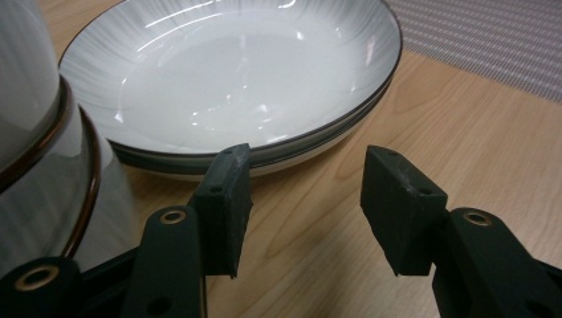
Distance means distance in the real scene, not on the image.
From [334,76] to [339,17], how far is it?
5.1cm

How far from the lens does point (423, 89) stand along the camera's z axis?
17.7cm

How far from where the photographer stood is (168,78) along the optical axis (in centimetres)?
17.9

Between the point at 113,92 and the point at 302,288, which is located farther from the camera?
the point at 113,92

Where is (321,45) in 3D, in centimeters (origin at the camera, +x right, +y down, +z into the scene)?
(2.6, -7.5, 18.9)

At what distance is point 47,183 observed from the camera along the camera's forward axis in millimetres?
55

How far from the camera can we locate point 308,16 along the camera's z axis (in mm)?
203

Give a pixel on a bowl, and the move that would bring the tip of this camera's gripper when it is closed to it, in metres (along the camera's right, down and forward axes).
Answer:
[41,164], offset (-0.054, -0.006, -0.060)

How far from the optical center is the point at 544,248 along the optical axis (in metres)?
0.11

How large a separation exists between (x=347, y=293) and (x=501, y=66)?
0.18m

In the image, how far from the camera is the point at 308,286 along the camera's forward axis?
111 millimetres

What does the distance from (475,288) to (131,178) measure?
14.9 centimetres

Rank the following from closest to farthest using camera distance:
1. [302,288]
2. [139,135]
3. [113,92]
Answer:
[302,288] → [139,135] → [113,92]

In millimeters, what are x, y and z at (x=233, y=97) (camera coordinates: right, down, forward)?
(-27, -36, 167)

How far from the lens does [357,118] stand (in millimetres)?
120

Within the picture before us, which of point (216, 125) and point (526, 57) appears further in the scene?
point (526, 57)

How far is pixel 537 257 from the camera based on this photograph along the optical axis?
11.2cm

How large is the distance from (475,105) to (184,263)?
0.18 meters
